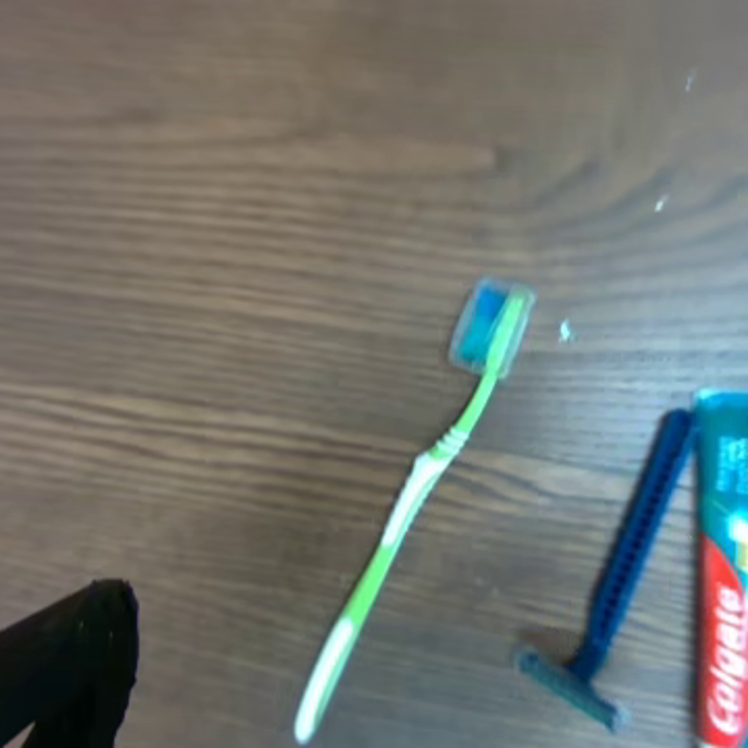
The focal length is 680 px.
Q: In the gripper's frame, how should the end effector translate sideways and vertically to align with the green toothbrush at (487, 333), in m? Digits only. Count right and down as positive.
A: 0.005, 0.028
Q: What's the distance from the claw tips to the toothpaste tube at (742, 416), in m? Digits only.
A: 0.183
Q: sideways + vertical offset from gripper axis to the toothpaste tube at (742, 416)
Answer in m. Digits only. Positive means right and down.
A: 0.099, 0.050
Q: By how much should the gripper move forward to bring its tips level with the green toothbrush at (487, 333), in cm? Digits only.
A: 17.3
